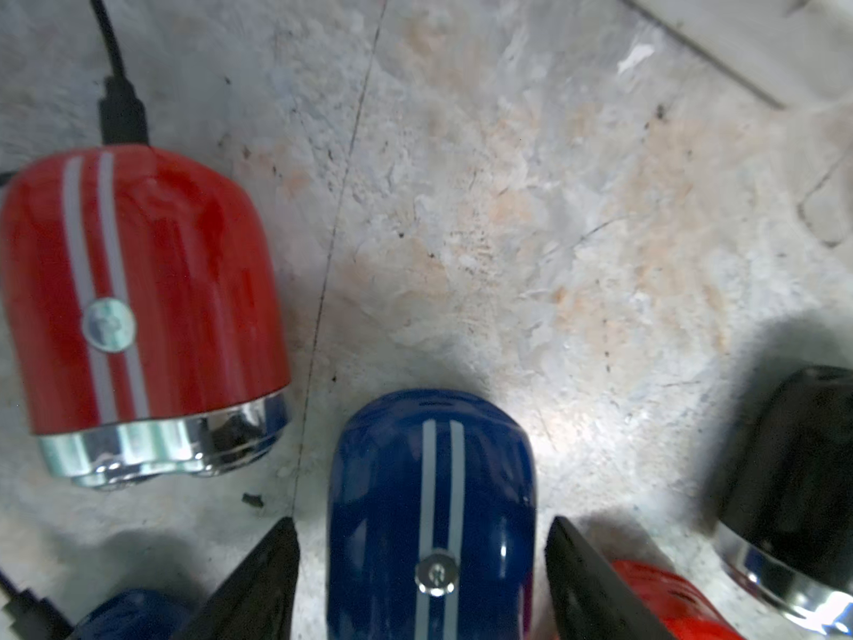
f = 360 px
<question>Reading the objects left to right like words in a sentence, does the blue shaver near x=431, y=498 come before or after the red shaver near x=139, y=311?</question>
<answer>after</answer>
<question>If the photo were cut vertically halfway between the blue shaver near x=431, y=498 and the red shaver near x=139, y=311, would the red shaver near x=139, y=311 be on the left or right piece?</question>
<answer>left</answer>
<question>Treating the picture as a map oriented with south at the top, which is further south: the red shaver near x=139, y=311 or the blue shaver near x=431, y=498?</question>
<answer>the red shaver</answer>
